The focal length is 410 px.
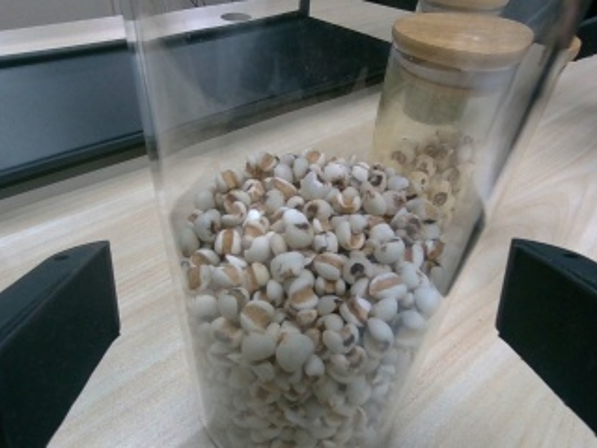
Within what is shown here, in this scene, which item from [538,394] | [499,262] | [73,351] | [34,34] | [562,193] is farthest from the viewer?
[34,34]

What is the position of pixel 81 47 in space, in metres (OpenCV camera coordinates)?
(-0.216, -0.175, 0.388)

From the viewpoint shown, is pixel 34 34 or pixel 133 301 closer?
pixel 133 301

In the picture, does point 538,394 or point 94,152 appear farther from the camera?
point 94,152

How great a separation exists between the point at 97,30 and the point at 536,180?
507 millimetres

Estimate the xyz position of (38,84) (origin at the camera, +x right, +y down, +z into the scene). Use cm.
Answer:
(-21.3, -11.4, 31.7)

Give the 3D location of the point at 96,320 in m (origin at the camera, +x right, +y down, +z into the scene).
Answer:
(-0.040, 0.019, 0.077)

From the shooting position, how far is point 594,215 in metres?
0.238

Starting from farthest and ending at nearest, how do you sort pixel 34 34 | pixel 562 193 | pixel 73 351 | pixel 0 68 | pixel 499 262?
1. pixel 34 34
2. pixel 0 68
3. pixel 562 193
4. pixel 499 262
5. pixel 73 351

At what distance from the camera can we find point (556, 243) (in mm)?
214

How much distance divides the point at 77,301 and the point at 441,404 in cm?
11.9

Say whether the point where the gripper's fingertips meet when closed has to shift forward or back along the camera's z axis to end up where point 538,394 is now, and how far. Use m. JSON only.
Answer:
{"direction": "forward", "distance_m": 0.031}

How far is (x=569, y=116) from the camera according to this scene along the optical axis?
0.357 meters

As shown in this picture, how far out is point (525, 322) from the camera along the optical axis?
0.282ft

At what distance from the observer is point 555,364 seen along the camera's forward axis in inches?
3.11

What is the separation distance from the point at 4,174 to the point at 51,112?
0.087m

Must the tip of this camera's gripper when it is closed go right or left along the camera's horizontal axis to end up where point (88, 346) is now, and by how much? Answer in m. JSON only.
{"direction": "left", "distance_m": 0.043}

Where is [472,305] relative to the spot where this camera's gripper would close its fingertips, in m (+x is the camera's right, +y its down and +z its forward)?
(0.071, 0.027, 0.061)

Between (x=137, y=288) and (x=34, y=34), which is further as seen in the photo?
(x=34, y=34)

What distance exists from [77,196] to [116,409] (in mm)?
130

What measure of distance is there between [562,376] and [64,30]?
0.589 m

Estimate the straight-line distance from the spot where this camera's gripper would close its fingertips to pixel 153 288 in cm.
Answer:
8.7

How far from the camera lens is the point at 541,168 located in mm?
277

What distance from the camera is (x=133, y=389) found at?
0.133 meters

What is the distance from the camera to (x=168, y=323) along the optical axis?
15.5 cm

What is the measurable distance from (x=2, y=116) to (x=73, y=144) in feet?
0.235

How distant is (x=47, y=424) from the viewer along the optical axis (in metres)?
0.063
